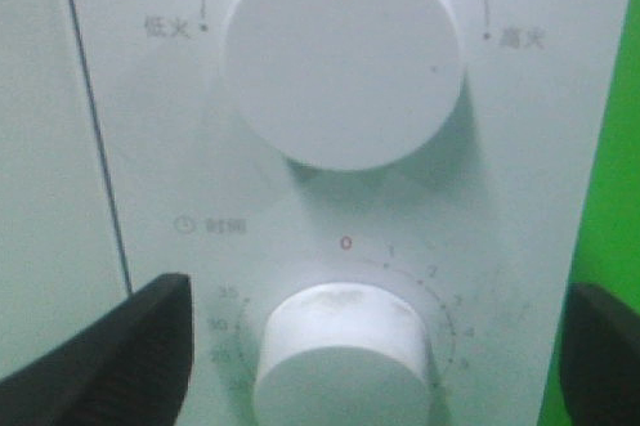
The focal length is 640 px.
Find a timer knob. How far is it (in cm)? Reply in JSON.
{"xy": [344, 367], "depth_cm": 12.4}
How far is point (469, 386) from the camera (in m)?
0.148
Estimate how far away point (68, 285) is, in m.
0.134
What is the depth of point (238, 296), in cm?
13.5
